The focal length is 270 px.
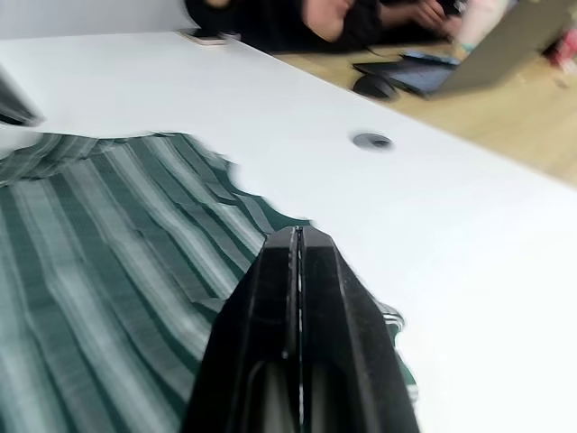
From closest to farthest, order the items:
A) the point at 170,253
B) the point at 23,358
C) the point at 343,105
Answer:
the point at 23,358
the point at 170,253
the point at 343,105

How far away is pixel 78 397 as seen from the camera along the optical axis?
0.14m

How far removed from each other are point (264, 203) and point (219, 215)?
0.04m

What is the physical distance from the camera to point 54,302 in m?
0.17

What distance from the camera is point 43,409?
13.3 centimetres

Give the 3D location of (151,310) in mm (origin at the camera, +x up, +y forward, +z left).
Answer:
(-51, 171, 87)

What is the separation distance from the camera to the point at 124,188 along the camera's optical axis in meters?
0.25

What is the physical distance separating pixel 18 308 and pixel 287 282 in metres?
0.20

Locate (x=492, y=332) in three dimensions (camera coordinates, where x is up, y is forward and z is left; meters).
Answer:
(-0.067, 0.176, -0.130)

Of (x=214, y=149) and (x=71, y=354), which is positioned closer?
(x=71, y=354)

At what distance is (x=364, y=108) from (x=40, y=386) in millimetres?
477

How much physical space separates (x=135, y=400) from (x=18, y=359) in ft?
0.24

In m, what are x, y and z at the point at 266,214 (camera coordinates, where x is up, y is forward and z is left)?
(0.012, 0.241, 0.022)

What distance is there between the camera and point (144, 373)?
5.83 inches

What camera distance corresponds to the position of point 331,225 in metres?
0.24

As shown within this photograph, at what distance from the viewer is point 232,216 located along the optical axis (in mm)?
236

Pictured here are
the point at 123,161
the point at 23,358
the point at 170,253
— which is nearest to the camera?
the point at 23,358

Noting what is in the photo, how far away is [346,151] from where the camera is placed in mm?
339

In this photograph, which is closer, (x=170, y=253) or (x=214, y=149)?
(x=170, y=253)

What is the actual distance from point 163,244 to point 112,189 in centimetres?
9.0

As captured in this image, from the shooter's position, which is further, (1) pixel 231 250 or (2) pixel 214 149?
(2) pixel 214 149

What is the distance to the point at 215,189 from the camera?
26.0cm
